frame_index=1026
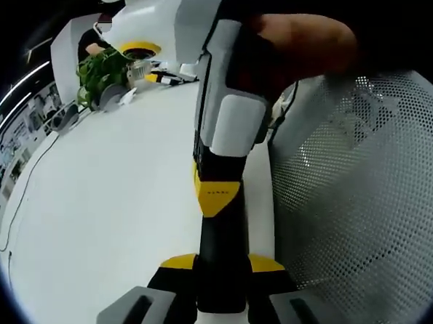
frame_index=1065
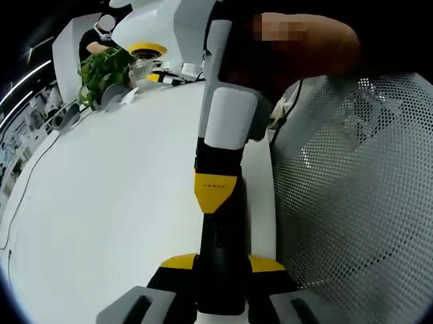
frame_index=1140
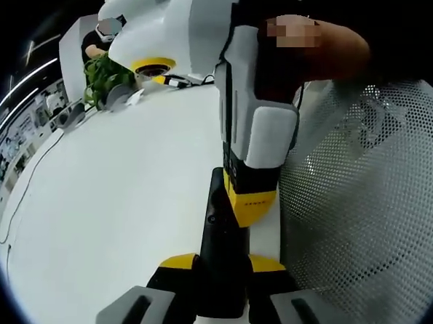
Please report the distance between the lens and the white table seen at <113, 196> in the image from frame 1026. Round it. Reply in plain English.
The image puts the white table seen at <113, 196> in the image from frame 1026 at a depth of 6 inches.
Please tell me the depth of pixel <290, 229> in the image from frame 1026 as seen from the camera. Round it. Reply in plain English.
Pixel <290, 229> in the image from frame 1026 sits 5 inches from the camera.
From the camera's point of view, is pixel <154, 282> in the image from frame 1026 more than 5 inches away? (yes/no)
No
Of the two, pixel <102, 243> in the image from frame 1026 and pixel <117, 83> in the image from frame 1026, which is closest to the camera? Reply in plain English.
Between pixel <117, 83> in the image from frame 1026 and pixel <102, 243> in the image from frame 1026, the nearer to the camera turns out to be pixel <102, 243> in the image from frame 1026.
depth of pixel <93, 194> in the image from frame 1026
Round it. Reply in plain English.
The camera sees pixel <93, 194> in the image from frame 1026 at a depth of 7 inches.
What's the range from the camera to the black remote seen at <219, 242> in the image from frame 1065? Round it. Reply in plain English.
From where the picture was taken, the black remote seen at <219, 242> in the image from frame 1065 is about 4 inches away.
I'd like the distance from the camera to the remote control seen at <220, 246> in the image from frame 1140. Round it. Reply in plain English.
The camera is separated from the remote control seen at <220, 246> in the image from frame 1140 by 4 inches.
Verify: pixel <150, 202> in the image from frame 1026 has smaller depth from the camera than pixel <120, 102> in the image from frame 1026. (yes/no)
Yes
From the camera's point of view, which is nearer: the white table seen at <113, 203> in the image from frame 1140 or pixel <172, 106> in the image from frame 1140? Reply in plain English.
Of the white table seen at <113, 203> in the image from frame 1140 and pixel <172, 106> in the image from frame 1140, nearest the camera position is the white table seen at <113, 203> in the image from frame 1140.
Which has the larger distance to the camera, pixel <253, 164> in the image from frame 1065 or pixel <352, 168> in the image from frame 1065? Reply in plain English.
Checking pixel <253, 164> in the image from frame 1065 against pixel <352, 168> in the image from frame 1065, the farther from the camera turns out to be pixel <253, 164> in the image from frame 1065.
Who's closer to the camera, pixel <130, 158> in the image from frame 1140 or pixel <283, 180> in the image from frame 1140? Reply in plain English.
Between pixel <130, 158> in the image from frame 1140 and pixel <283, 180> in the image from frame 1140, the one closer to the camera is pixel <283, 180> in the image from frame 1140.
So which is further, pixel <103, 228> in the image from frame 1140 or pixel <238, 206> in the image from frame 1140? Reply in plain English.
Of pixel <103, 228> in the image from frame 1140 and pixel <238, 206> in the image from frame 1140, the one with the larger depth is pixel <103, 228> in the image from frame 1140.
